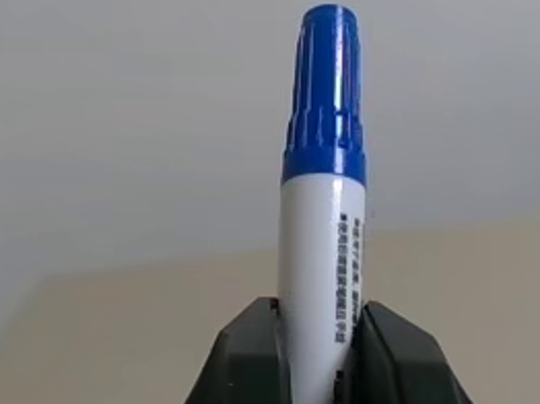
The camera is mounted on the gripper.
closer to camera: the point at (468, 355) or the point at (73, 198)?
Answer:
The point at (468, 355).
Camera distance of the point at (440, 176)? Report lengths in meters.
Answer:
0.930 m.
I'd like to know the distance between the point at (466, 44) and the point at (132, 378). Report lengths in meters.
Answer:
0.537 m.
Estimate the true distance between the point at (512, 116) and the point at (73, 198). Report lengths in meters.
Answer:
0.500 m.
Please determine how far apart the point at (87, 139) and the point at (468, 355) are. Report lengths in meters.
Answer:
0.519 m.
